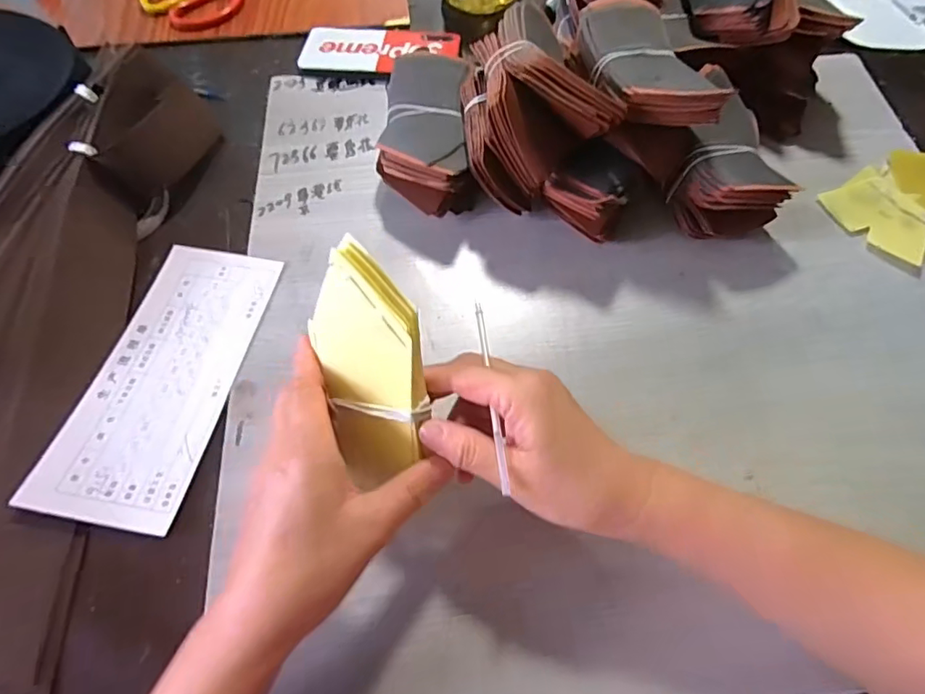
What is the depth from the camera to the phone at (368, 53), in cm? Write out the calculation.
Edge pixels: (301, 50), (459, 52)
Actual span across the view: about 16.8 cm
Span in pixels = sqrt((459 - 301)^2 + (52 - 50)^2) = 158 px
Focal length: about 540 px
Distance from the camera = focal length * actual span / span in pixels = 540 * 16.8 / 158 = 57.4 cm
